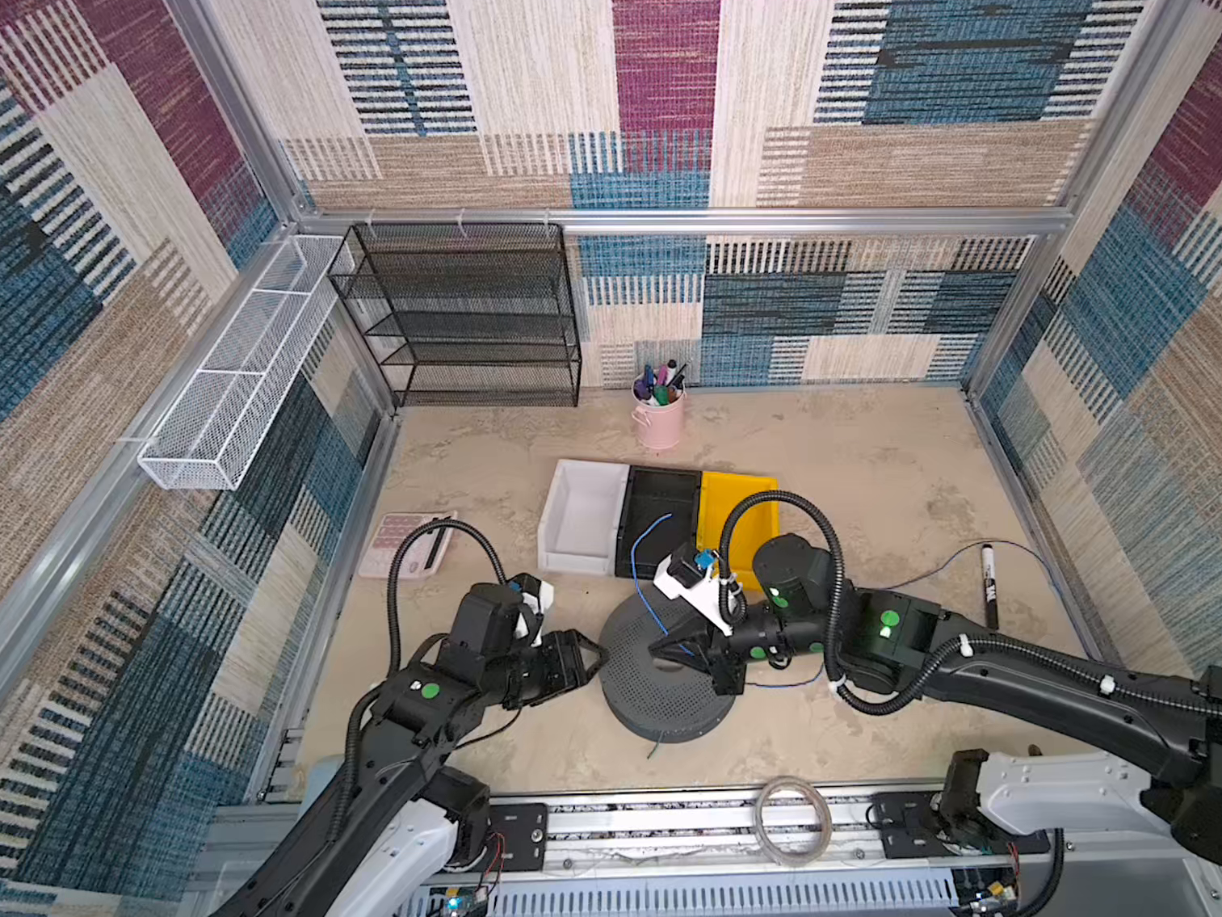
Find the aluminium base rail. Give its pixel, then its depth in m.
(820, 855), 0.724 m
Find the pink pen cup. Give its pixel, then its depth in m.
(662, 427), 1.104 m
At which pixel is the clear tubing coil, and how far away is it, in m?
(784, 858), 0.710 m
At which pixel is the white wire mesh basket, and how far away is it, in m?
(209, 439), 0.712 m
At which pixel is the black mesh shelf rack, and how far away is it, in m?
(457, 314), 1.128 m
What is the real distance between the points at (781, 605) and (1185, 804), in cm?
31.0
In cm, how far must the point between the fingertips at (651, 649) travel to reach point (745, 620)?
12.2
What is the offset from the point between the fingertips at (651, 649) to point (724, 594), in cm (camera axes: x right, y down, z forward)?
7.1, -7.8, -7.5
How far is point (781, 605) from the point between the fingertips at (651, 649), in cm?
18.1
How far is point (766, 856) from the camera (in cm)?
72.5
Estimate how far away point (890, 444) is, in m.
1.159
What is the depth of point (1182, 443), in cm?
78.5
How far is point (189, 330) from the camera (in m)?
0.750
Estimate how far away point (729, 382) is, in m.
1.283
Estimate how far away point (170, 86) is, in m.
0.729
